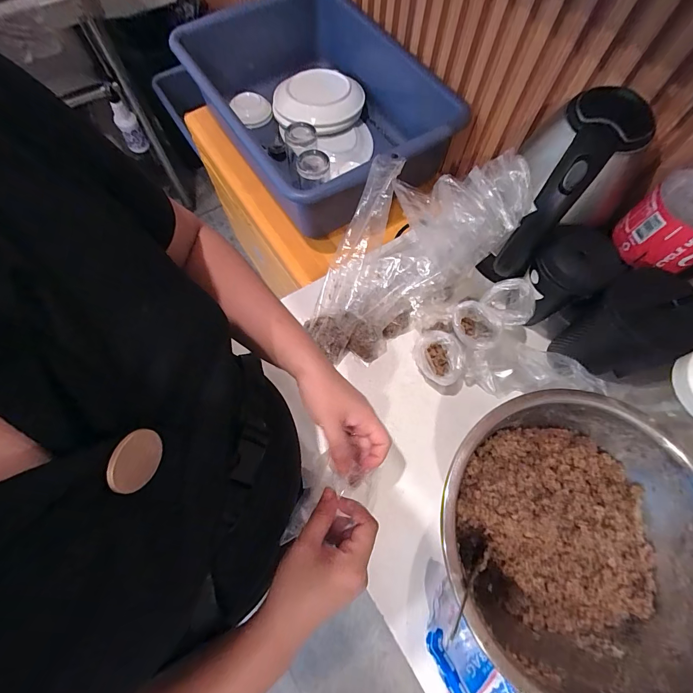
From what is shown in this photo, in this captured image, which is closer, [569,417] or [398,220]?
[569,417]

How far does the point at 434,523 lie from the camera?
41.8 centimetres

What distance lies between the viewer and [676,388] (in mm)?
345

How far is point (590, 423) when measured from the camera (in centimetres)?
40.7

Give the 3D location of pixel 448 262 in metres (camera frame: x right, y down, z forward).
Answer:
(0.138, -0.114, 0.464)

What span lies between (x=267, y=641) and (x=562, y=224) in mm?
513

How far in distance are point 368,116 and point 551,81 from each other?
393 mm

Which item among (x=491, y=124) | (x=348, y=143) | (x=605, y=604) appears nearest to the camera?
(x=605, y=604)

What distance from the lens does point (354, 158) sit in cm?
72.4

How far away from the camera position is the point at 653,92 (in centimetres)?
40.7

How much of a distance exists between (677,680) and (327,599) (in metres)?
0.333

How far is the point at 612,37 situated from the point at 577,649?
0.703m

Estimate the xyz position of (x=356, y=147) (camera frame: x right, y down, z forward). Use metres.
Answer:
(0.023, -0.419, 0.726)

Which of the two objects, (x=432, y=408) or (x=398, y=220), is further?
(x=398, y=220)

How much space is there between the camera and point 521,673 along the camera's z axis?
29.3 centimetres

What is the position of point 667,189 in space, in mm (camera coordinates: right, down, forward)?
(346, -169, 366)

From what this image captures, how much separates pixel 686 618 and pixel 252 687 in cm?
41.9

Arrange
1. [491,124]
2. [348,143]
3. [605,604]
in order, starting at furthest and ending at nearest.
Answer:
1. [348,143]
2. [491,124]
3. [605,604]

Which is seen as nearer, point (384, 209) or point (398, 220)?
point (384, 209)

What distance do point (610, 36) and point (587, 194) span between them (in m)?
0.216

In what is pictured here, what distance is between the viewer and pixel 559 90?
19.05 inches

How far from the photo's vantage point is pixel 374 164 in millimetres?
457

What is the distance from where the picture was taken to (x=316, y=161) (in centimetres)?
59.3
